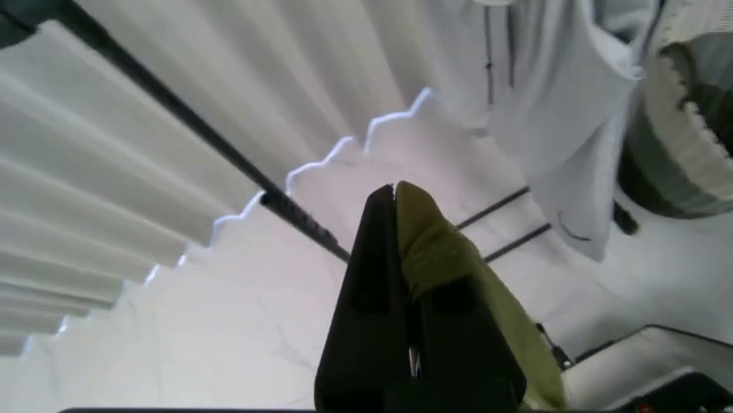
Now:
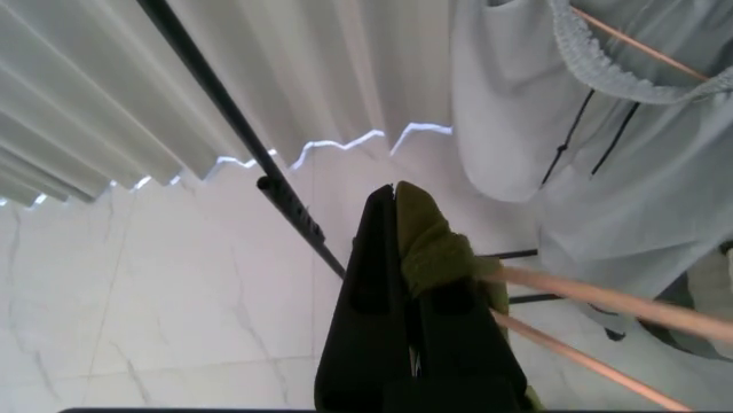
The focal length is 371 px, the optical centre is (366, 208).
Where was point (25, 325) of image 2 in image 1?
out of view
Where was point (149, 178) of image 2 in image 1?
[158, 266]
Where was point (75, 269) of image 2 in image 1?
[119, 375]
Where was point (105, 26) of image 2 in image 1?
[73, 136]
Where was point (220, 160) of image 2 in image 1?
[216, 222]
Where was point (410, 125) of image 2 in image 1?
[373, 121]
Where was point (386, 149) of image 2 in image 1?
[359, 151]
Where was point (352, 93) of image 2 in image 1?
[311, 113]
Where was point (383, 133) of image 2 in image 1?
[351, 137]
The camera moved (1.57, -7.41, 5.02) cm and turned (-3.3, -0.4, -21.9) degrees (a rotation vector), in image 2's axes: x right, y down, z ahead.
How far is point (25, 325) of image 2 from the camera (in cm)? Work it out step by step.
Same point in image 1: out of view, so can't triangulate
Depth by eye ≈ 141.9 cm
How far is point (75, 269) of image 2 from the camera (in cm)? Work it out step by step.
Same point in image 1: (119, 375)
Lens distortion: too large to triangulate
Depth by eye ≈ 150.0 cm
